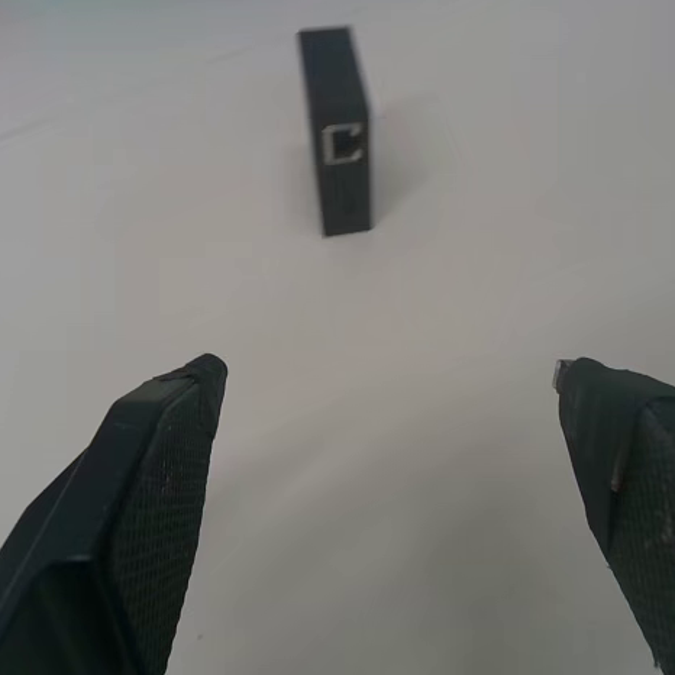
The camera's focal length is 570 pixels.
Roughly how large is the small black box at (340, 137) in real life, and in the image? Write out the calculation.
Actual size: about 7.4 cm
Endpoints: (328, 29), (352, 232)
Size in the image = sqrt((352 - 328)^2 + (232 - 29)^2) = 204 px
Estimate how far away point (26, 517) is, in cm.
6.2
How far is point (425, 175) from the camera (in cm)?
23.2
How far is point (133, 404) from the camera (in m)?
0.076
